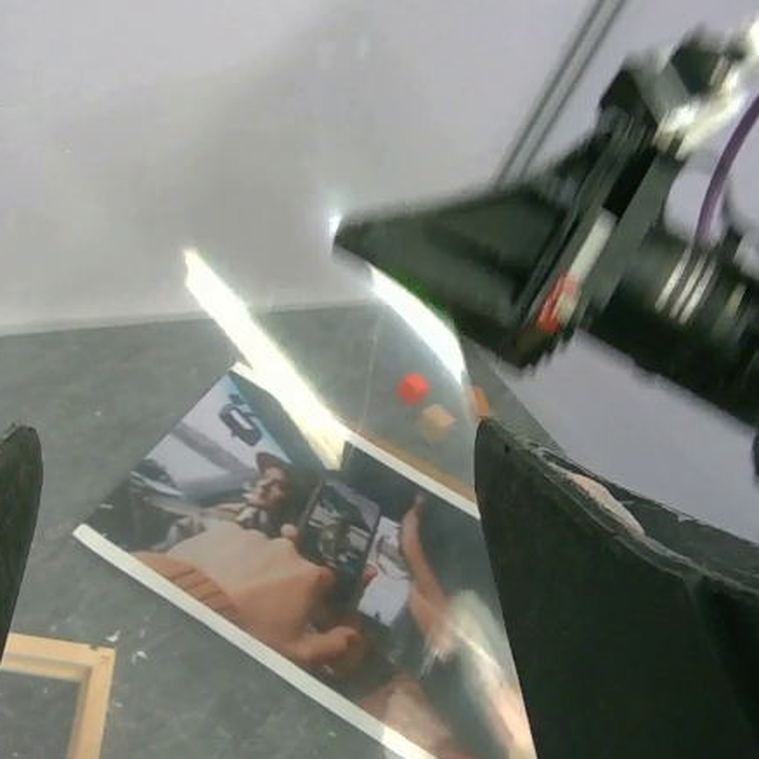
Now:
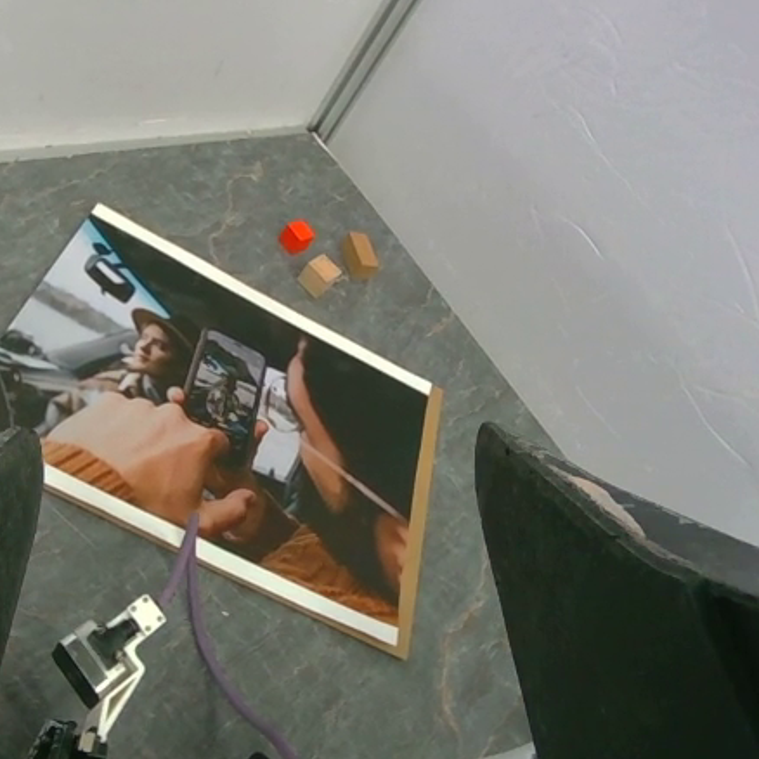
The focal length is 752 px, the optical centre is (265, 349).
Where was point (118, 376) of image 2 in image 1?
[237, 509]
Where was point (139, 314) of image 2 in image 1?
[263, 457]
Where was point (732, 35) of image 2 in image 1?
out of view
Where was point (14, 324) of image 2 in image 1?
[151, 455]
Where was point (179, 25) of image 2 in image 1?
[305, 207]
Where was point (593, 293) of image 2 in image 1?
[719, 441]
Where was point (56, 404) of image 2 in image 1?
[178, 526]
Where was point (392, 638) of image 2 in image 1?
out of view
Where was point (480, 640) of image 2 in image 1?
out of view
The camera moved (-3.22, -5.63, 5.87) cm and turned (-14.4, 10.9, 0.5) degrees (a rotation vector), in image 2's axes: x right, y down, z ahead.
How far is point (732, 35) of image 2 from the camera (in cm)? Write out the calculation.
In image 1: out of view, so can't triangulate
Depth by eye ~ 66.2 cm
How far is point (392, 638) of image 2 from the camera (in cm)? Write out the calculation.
In image 1: out of view, so can't triangulate
Depth by eye ~ 61.2 cm
